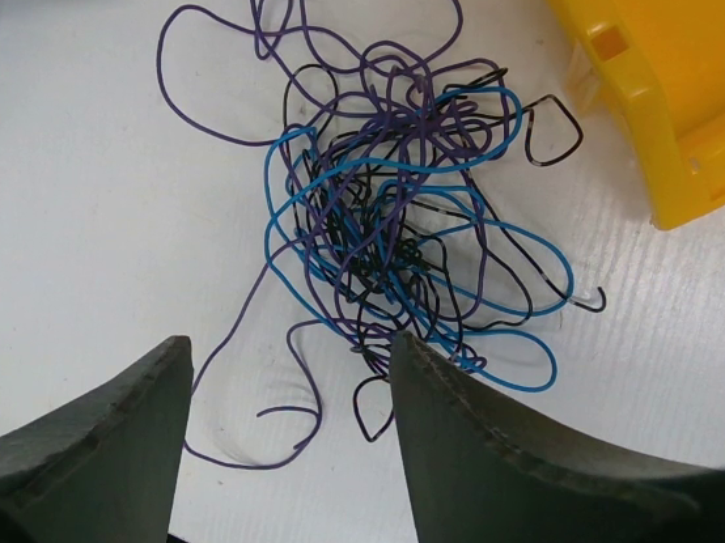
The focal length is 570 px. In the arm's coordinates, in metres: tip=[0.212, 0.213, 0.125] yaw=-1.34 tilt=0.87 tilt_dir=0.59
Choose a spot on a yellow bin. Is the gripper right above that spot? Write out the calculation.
Yellow bin: pixel (708, 34)
Spot straight below the gripper: (382, 299)
Gap right in the image ≈ 0.116 m
Gap up in the image ≈ 0.099 m
Image right, in the arm's axes = (cos(yaw), sin(yaw)) = (cos(-1.34), sin(-1.34)) = (0.229, -0.973)
Image up, in the arm's axes = (-sin(yaw), cos(yaw)) = (0.973, 0.229)
Move = gap right × image right + gap up × image up = 0.116 × (0.229, -0.973) + 0.099 × (0.973, 0.229) = (0.123, -0.090) m
New position = tip + move = (0.212, 0.213) + (0.123, -0.090) = (0.335, 0.123) m
Distance to move = √(0.123² + (-0.090)²) = 0.152 m
Lined up (within 0.02 m)? 0.152 ≥ 0.02, so no
